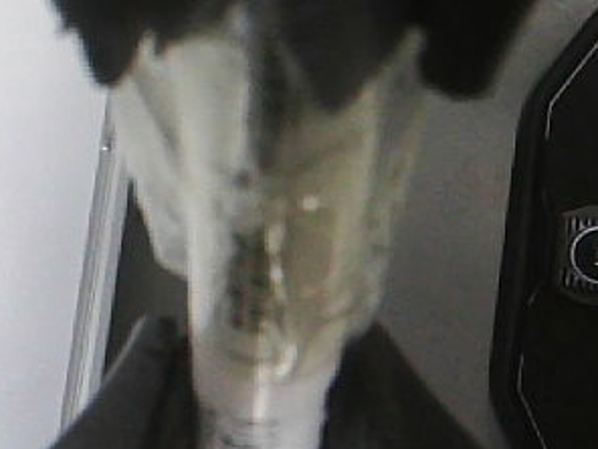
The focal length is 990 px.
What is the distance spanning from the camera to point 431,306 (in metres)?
1.088

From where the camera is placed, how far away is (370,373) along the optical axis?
101 mm

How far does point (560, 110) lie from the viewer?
970 millimetres

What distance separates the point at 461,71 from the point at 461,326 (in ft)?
3.400

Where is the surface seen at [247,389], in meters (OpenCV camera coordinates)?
(-0.005, 0.016, 0.095)

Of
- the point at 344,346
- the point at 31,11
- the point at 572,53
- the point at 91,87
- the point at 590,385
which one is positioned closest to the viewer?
the point at 344,346

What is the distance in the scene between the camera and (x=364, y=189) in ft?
0.254

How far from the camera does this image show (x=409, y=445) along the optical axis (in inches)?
3.60

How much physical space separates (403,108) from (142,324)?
5.5cm

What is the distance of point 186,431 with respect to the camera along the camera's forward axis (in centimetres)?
10.6

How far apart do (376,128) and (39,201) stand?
328mm

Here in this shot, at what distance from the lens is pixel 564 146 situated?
95.9cm

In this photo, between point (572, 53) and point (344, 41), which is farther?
point (572, 53)

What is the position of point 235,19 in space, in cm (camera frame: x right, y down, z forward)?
(-0.4, -1.3, 6.2)

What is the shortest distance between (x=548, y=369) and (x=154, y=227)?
908 mm

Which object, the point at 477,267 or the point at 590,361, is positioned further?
the point at 477,267

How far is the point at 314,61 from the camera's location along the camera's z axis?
65 millimetres

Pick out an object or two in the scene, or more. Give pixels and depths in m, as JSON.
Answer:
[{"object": "round emblem", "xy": [596, 249], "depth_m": 0.876}]
